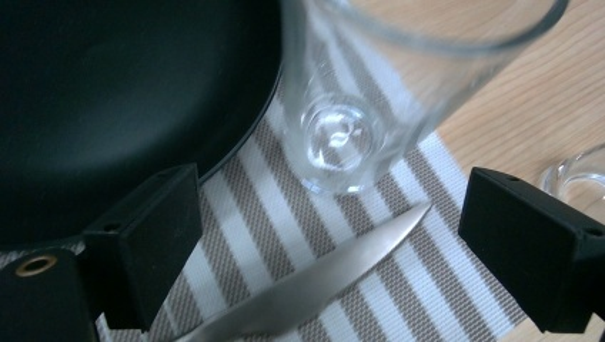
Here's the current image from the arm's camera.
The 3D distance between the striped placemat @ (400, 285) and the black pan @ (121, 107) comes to 16.4 centimetres.
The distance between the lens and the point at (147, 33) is 17.4 centimetres.
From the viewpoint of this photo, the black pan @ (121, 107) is 15.7 centimetres away.
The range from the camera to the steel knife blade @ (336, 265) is 14.3 centimetres.
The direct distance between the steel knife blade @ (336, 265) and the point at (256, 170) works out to 6.2 centimetres.
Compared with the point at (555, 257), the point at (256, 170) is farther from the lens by 9.6 centimetres.
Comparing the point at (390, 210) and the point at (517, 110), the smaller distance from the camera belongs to the point at (390, 210).
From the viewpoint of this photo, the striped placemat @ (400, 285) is 14.8 centimetres away.
